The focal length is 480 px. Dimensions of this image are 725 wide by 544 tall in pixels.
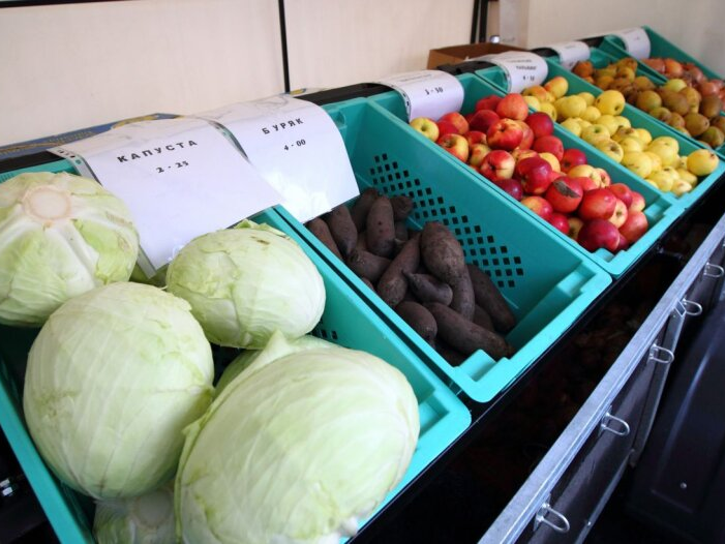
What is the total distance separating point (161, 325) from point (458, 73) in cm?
170

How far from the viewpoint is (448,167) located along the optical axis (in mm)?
1402

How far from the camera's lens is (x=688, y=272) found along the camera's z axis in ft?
4.36

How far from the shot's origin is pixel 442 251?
4.01ft

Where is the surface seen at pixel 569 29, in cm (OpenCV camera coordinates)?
(172, -202, 411)

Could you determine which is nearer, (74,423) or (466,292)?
(74,423)

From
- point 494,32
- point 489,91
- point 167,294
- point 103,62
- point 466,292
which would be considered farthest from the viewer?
point 494,32

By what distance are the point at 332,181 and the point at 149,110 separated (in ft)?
7.16

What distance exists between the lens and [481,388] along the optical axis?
2.81ft

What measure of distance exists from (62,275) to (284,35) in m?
2.97

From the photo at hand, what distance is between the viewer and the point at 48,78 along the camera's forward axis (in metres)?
2.47

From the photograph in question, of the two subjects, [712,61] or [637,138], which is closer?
[637,138]

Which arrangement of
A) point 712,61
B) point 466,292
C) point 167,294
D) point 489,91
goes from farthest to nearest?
point 712,61 > point 489,91 > point 466,292 > point 167,294

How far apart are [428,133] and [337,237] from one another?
1.86 ft

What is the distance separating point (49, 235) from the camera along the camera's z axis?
0.67 metres

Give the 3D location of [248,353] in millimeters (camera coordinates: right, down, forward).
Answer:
(-191, 136, 799)

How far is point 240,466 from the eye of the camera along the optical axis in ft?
1.71

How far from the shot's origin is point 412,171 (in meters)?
1.48

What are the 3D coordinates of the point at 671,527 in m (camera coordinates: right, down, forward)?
(0.87, 0.73, 1.41)

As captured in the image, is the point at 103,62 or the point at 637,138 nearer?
the point at 637,138

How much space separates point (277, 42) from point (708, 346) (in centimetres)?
301

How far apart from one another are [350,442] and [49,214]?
54 cm

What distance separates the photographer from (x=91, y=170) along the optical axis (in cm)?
91
